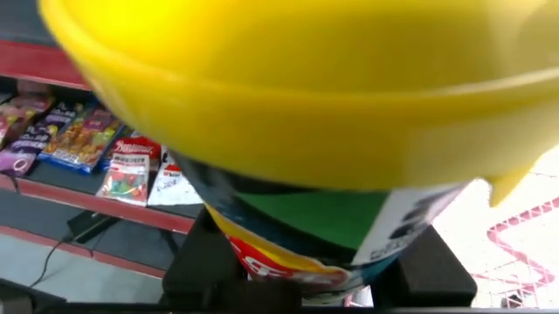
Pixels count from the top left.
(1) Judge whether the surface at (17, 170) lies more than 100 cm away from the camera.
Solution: no
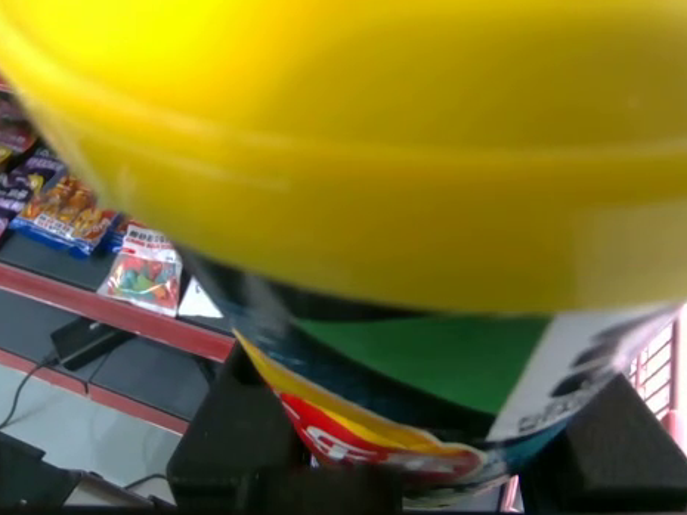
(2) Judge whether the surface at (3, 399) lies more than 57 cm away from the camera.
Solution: yes
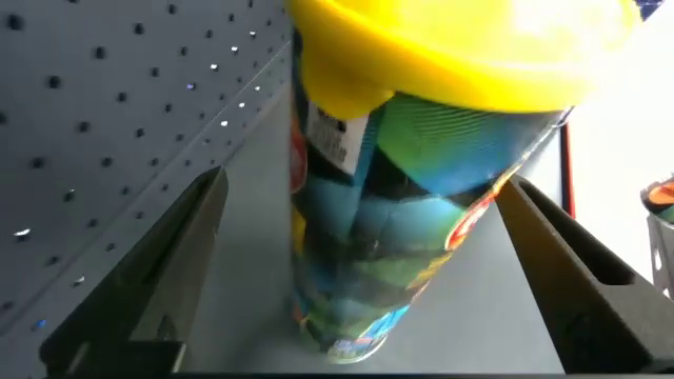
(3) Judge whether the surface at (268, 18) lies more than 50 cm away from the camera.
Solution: no
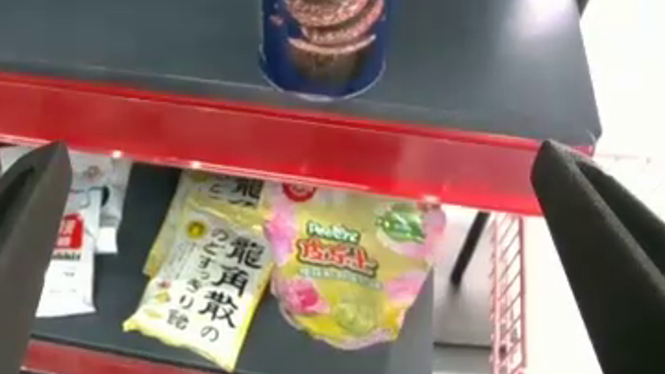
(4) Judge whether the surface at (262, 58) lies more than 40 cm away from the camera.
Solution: no
